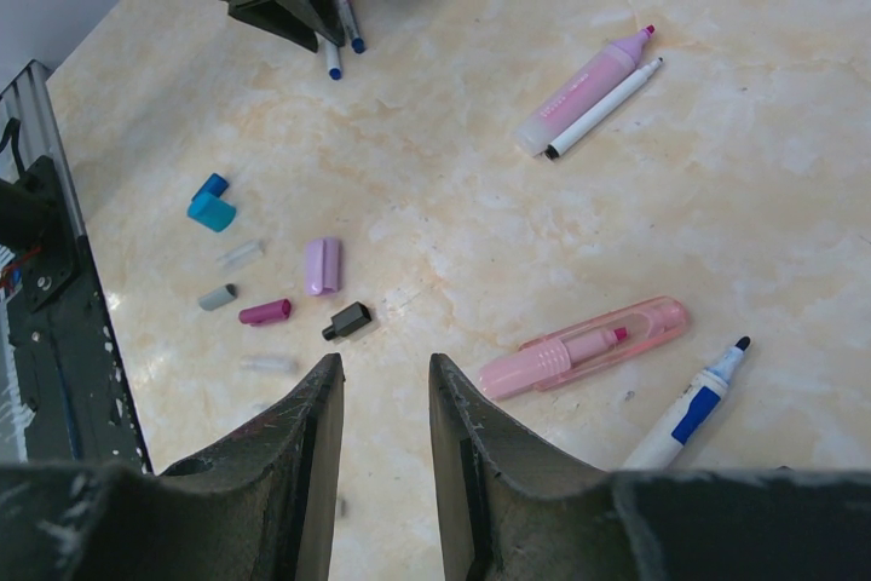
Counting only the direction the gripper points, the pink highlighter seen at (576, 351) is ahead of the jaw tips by 7.2 cm.
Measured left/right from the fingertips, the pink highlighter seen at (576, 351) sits 9.6 cm right.
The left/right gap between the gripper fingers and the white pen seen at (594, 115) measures 12.0 cm right.
